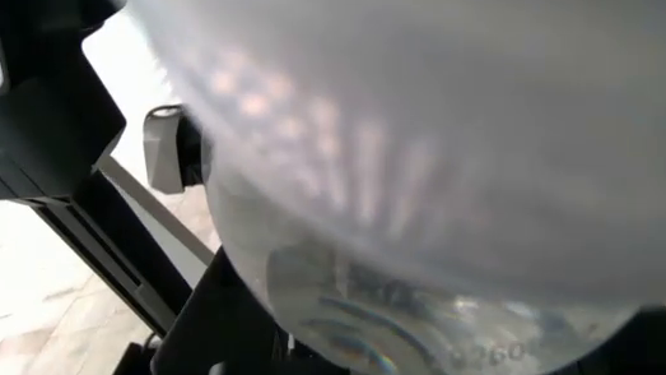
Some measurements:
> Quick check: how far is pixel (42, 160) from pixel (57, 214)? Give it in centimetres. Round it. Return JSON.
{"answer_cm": 5}
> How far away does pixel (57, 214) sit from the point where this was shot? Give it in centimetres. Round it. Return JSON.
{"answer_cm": 26}
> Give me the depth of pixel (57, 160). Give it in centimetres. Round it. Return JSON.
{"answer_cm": 22}
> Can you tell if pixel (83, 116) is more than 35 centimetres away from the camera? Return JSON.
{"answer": false}
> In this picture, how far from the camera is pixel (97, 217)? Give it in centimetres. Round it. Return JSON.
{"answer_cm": 26}
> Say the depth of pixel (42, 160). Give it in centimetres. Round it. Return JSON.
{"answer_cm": 22}
